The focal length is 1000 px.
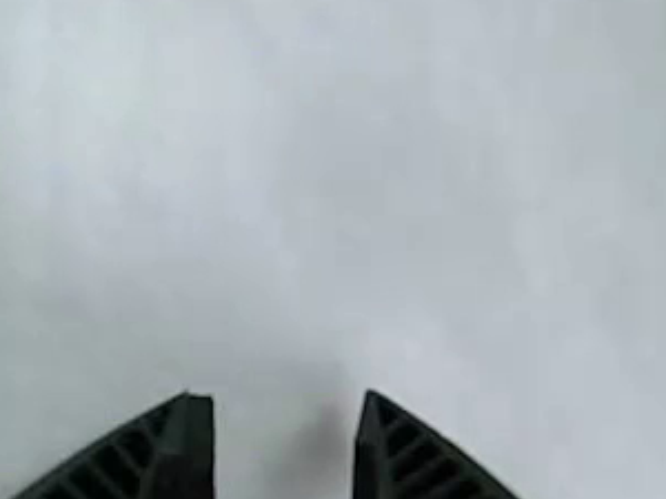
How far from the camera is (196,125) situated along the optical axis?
0.145m

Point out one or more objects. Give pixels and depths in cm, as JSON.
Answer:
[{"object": "white table", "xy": [223, 21], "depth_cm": 14.4}]

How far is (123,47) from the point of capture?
0.144m

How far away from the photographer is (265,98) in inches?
5.68

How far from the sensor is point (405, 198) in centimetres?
14.7

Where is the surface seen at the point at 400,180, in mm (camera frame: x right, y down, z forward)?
(10, -10, 147)

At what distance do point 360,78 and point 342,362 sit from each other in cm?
4.2

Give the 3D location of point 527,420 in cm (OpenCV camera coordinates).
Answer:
(3.0, 2.6, 15.6)

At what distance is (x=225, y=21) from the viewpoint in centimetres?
14.3

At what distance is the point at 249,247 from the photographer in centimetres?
14.6

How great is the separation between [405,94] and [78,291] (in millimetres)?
56

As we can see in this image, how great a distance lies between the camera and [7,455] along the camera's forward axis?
14.7cm

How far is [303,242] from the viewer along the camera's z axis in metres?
0.146

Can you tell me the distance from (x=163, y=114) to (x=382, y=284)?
0.041 m

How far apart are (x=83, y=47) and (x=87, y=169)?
18mm
